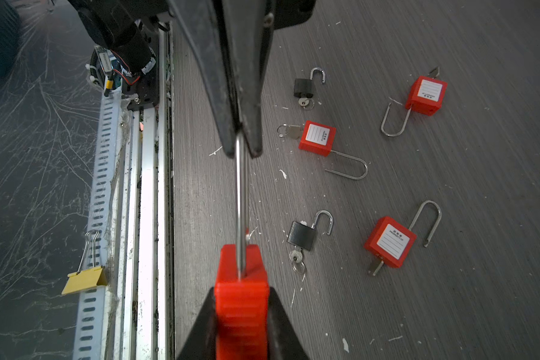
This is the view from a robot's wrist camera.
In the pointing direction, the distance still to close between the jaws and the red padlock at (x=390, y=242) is 4.9 in.
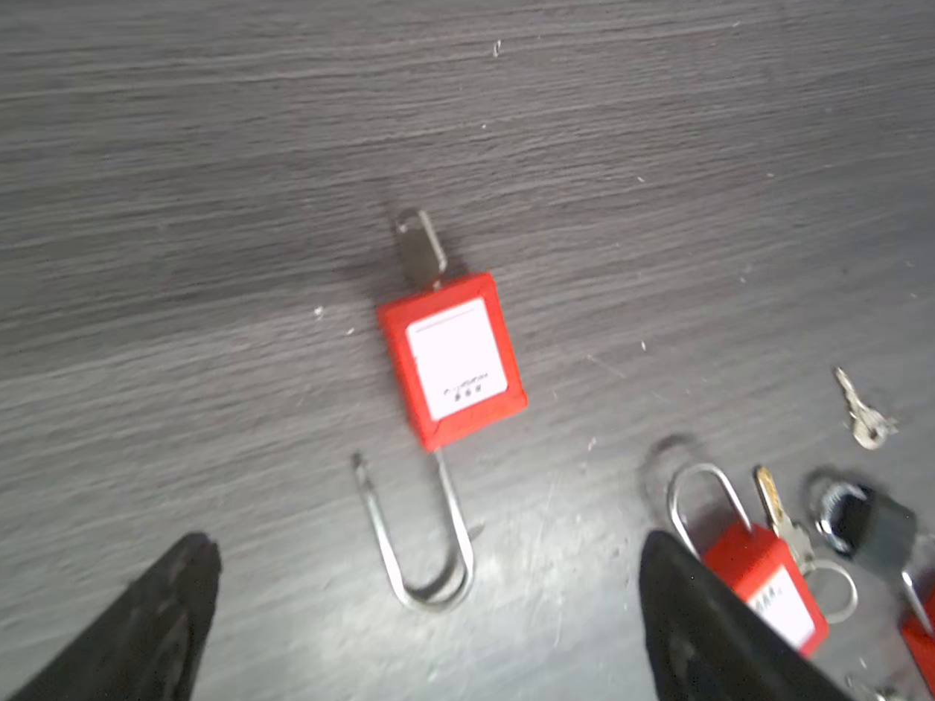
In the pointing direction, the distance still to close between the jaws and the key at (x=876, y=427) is 4.6 in.
